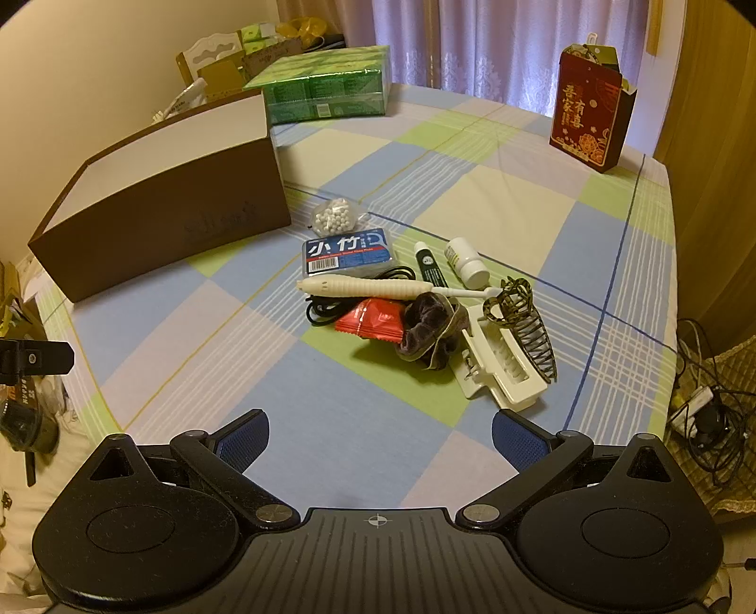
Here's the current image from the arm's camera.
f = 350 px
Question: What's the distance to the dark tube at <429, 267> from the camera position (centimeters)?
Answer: I'd estimate 32.7 cm.

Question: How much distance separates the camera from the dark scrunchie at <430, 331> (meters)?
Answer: It's 0.245 m away.

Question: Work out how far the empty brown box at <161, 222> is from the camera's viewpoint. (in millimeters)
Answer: Looks like 347 mm.

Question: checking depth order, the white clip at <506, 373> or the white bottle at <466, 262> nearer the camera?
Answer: I'd say the white clip.

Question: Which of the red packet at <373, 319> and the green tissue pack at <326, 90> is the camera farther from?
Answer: The green tissue pack is deeper.

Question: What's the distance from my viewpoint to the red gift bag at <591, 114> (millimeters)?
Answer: Looks like 370 mm.

